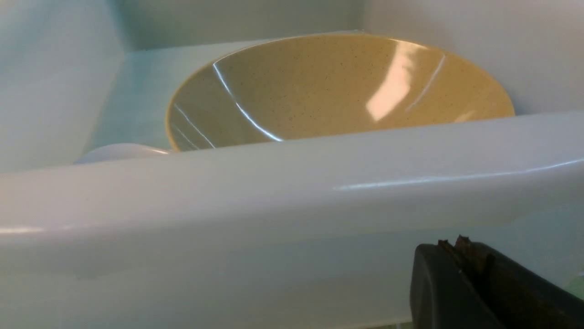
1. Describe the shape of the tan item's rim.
Round, seen as an oval
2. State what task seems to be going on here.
The gripper seems to be working at a white basin or tub, perhaps to handle something inside it.
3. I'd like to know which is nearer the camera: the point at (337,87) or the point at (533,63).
The point at (533,63), I think.
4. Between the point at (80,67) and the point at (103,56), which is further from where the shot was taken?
The point at (103,56), I'd say.
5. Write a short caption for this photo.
Gripper near a glossy white basin
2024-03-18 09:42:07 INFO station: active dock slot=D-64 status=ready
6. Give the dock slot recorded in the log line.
The dock slot recorded is D-64.
